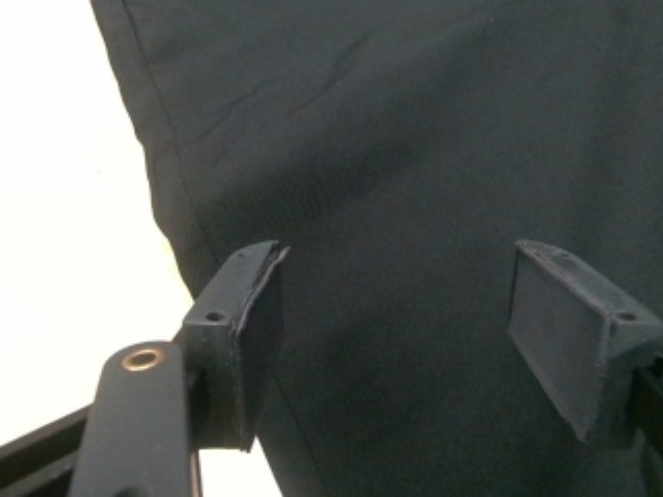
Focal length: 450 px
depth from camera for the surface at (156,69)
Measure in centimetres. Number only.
20.1

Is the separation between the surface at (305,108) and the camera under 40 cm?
yes

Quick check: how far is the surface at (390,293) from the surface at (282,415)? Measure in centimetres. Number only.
4.7

